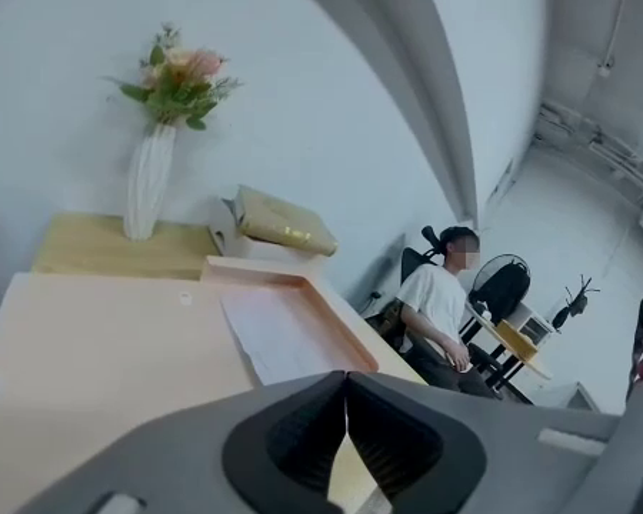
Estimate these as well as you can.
Question: In this picture, how far from the camera is the spot at pixel (420, 154) (cm)? Leave out the unit.
Answer: 94.1

Question: Could you work out the distance between the spot at pixel (420, 154) and the spot at pixel (210, 222) (cm)? Leave out the unit.
Answer: 96.0

Question: the spot at pixel (275, 334) or the spot at pixel (210, 222) nearer to camera
Answer: spot at pixel (275, 334)

